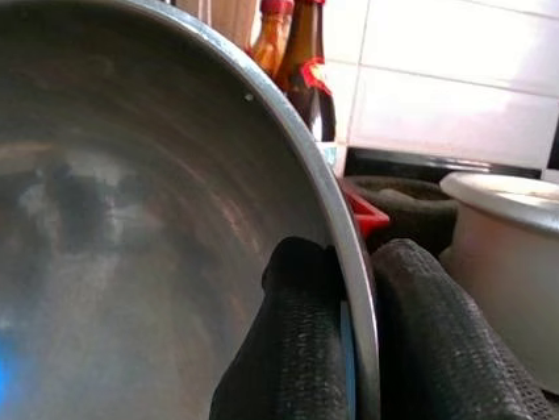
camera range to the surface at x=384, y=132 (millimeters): 693
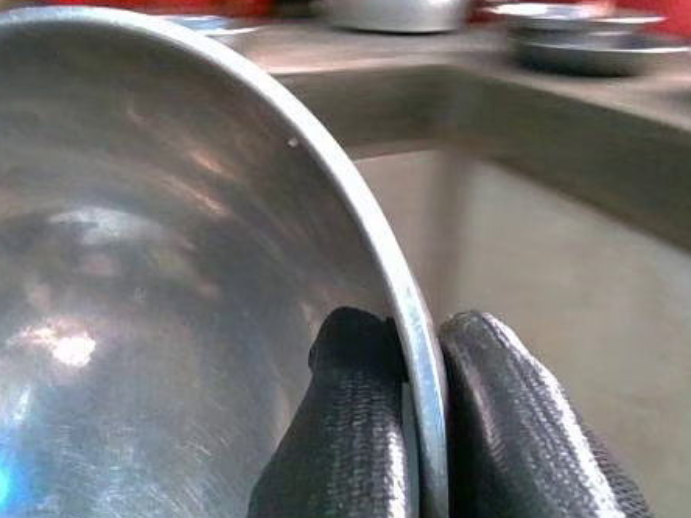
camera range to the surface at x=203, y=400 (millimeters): 125
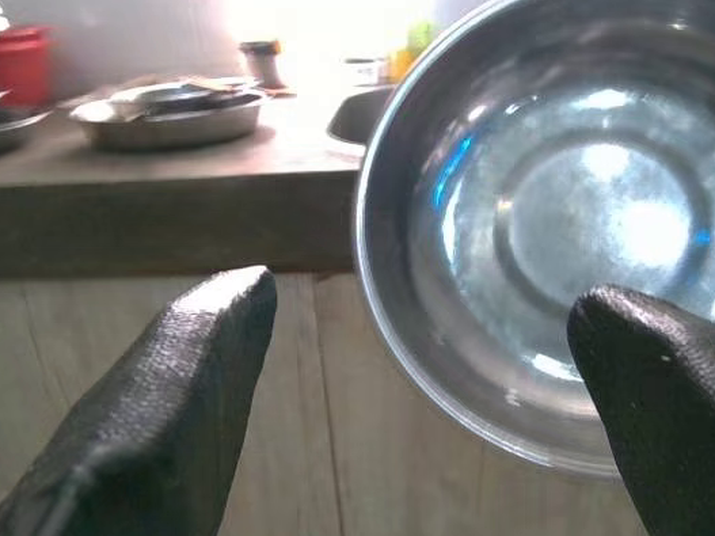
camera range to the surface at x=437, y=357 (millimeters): 190
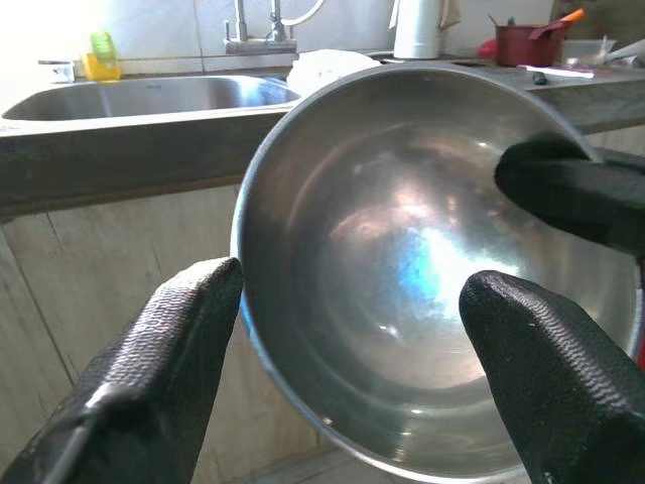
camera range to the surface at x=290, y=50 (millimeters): 960
